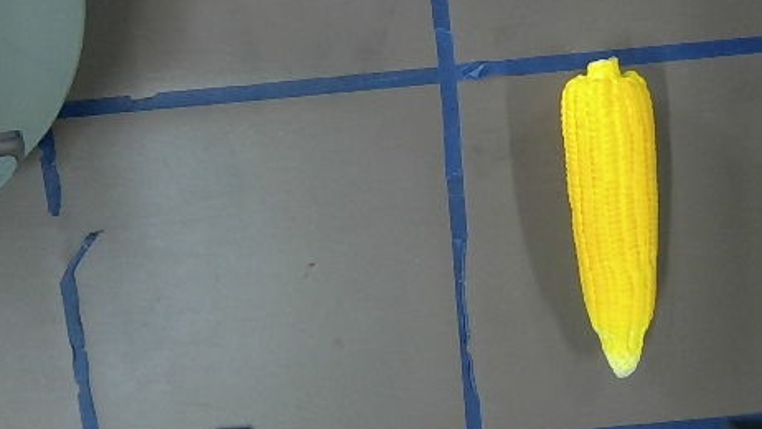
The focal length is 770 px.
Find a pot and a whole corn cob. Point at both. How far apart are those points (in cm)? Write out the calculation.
Pot: at (37, 15), depth ~ 36.8 cm
Whole corn cob: at (611, 215), depth ~ 42.6 cm
Gap in the image plane ~ 30.7 cm
Depth gap = 42.6 - 36.8 = 5.8 cm
Distance = sqrt(gap in the image plane**2 + depth gap**2) = sqrt(30.7**2 + 5.8**2) = 31.2 cm
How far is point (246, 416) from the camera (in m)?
0.490
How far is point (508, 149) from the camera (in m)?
0.466
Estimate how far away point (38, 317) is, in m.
0.479
